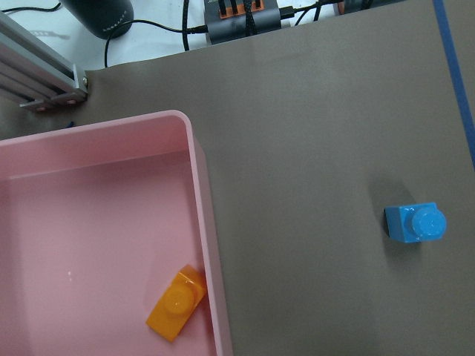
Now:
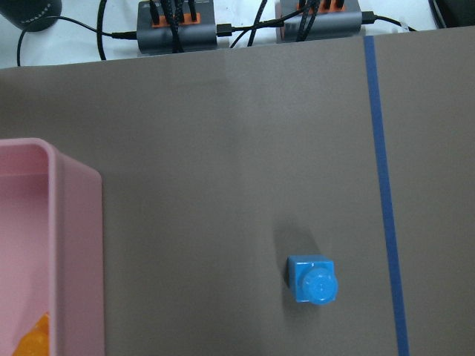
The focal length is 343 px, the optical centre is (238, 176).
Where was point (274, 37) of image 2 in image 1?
[332, 13]
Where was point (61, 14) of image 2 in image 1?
[136, 19]
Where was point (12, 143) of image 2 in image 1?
[153, 116]
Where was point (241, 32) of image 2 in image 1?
[302, 12]
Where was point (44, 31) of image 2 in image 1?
[120, 37]
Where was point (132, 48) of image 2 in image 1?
[201, 42]
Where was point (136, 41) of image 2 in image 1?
[204, 35]
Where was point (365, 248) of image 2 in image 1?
[458, 193]
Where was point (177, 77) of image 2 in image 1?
[260, 55]
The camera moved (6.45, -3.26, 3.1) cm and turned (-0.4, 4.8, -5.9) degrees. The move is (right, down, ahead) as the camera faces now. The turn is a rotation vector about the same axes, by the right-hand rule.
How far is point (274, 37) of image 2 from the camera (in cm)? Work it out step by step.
Same point in image 1: (332, 13)
Lens distortion: small
Without the rotation = (332, 13) rotated by (0.4, -4.8, 5.9) degrees = (318, 22)
Parallax in x = 318 − 274 = 44 px
Pixels from centre = 318 − 238 = 80 px
Depth = (focal length × move right − pixels from centre × move ahead) ÷ parallax = (343 × 6.45 − 80 × 3.1) ÷ 44 = (2212.35 − 248) ÷ 44 = 1964.35 ÷ 44 = 44.6 cm
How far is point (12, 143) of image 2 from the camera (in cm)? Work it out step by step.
Same point in image 1: (153, 116)
Lens distortion: small
Without the rotation = (153, 116) rotated by (0.4, -4.8, 5.9) degrees = (129, 102)
Parallax in x = 129 − 12 = 117 px
Pixels from centre = 129 − 238 = -109 px
Depth = (focal length × move right − pixels from centre × move ahead) ÷ parallax = (343 × 6.45 − (-109) × 3.1) ÷ 117 = (2212.35 − (-337.9)) ÷ 117 = 2550.25 ÷ 117 = 21.8 cm
